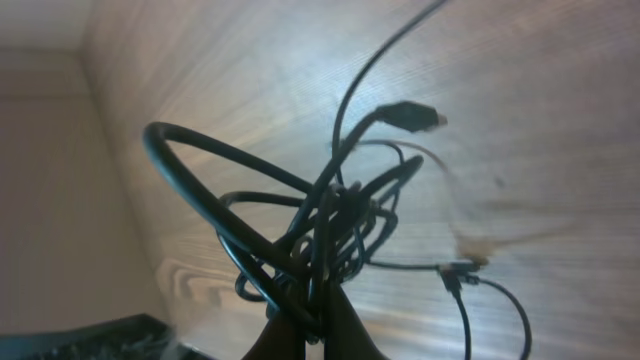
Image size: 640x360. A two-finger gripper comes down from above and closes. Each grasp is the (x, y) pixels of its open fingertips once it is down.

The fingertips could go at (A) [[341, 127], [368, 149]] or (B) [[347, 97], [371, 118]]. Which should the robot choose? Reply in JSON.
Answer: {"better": "A", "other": "misses"}

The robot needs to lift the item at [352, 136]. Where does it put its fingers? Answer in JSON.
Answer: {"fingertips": [[342, 125], [367, 149]]}

